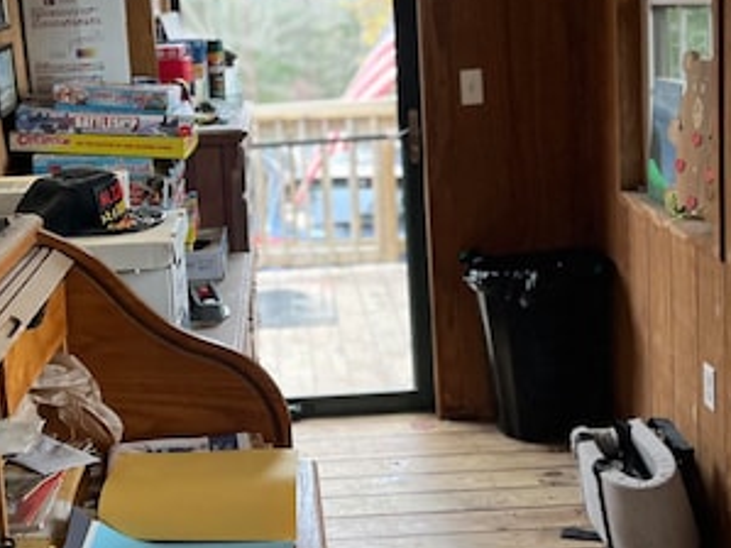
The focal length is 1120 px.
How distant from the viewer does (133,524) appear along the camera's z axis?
1.58 m

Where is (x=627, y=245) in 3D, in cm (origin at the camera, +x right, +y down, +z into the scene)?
(82, -9, 363)

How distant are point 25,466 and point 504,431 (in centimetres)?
260

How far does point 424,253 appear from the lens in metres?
4.17

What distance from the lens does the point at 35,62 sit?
2779 millimetres

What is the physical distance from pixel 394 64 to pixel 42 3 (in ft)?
5.24

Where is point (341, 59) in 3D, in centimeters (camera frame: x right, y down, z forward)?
(-10, -82, 424)

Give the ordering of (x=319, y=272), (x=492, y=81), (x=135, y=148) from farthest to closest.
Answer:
(x=319, y=272), (x=492, y=81), (x=135, y=148)

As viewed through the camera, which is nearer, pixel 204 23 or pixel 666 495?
pixel 666 495

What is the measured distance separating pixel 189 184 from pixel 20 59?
0.75 metres

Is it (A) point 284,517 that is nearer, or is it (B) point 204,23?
(A) point 284,517

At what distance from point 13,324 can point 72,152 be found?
4.25 feet

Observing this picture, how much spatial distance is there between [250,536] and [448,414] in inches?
105

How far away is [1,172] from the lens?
96.9 inches

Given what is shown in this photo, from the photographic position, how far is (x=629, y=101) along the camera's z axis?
11.7ft

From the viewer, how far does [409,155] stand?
4048 millimetres

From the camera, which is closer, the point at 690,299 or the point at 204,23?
the point at 690,299

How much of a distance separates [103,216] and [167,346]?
43cm

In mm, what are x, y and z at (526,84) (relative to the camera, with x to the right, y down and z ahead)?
(556, -661, 3914)

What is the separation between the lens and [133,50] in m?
2.94

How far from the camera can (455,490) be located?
3.59m

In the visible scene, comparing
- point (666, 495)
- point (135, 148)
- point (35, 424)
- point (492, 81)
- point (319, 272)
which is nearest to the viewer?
point (35, 424)

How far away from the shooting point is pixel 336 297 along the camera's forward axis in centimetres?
472
